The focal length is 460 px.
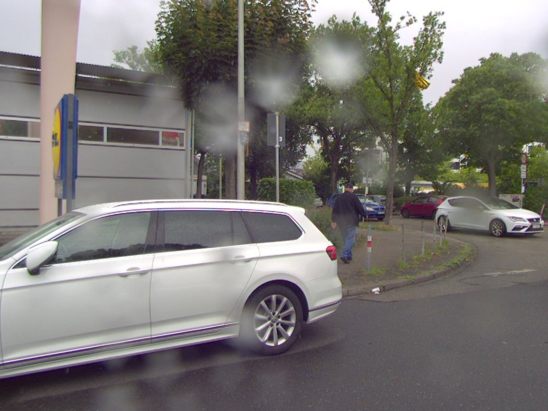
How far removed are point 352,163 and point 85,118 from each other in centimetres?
3490

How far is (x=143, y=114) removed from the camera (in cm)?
1552

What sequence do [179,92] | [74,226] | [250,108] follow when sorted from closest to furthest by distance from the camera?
[74,226], [250,108], [179,92]

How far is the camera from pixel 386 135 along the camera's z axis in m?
19.3

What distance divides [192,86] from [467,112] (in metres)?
17.5

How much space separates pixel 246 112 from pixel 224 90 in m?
1.05

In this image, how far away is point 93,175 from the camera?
1483 cm

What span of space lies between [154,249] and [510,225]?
15737 mm

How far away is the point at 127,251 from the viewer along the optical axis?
3.84 meters

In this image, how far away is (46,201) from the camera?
10084 millimetres

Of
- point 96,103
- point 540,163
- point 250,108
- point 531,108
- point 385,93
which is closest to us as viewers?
point 250,108

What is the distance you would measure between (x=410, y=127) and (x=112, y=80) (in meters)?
25.8

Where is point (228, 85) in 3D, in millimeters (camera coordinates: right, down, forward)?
(-1002, -2528, 9952)

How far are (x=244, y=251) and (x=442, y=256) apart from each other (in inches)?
283

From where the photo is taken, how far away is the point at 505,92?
23683mm

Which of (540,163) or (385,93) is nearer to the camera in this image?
(385,93)

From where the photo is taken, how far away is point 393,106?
18580 mm

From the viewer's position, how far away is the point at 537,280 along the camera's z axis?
8.06 metres

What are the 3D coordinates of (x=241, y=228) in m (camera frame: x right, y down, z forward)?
(-0.31, 0.21, 4.38)

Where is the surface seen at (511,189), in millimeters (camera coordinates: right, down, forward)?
(14745, -968, 28661)

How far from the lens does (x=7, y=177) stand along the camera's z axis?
1361 centimetres

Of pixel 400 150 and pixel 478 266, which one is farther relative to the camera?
pixel 400 150
